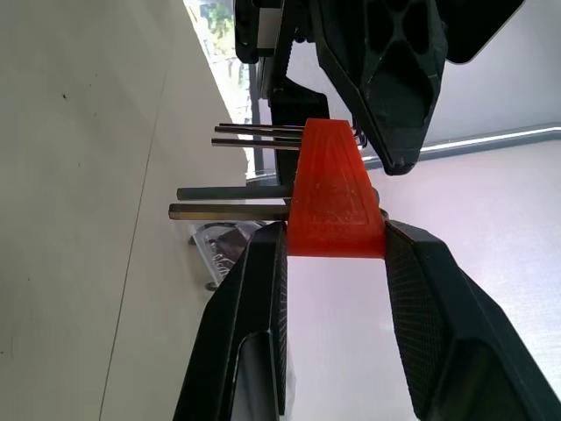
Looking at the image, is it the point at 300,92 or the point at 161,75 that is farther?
the point at 161,75

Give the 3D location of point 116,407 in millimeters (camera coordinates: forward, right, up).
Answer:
(262, -122, -151)

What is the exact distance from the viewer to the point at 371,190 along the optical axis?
0.101 metres

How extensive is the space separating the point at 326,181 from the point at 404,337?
0.048 meters

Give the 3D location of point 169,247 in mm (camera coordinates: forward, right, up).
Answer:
(407, -125, -44)

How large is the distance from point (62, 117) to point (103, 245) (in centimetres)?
10.7

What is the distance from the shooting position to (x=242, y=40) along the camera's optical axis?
136mm

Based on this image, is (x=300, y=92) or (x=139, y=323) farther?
(x=139, y=323)

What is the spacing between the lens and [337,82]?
0.296ft

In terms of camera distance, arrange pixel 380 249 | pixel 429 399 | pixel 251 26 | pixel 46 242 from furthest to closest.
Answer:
1. pixel 46 242
2. pixel 251 26
3. pixel 380 249
4. pixel 429 399

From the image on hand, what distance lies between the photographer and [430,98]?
0.083 m

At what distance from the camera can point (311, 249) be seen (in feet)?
0.312

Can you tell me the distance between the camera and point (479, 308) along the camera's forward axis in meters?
0.063

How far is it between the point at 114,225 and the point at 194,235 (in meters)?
0.092

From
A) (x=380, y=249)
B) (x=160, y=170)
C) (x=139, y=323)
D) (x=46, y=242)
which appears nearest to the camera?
(x=380, y=249)

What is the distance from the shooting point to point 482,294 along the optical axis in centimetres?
6.6

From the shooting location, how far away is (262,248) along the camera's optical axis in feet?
0.274

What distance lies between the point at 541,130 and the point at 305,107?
81.7 cm

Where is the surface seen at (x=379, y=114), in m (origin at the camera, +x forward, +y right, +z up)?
(0.086, 0.026, 0.024)

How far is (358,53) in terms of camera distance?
83mm

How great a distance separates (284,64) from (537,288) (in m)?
0.666

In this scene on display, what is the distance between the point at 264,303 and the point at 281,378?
16 millimetres

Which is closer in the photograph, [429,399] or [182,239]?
[429,399]
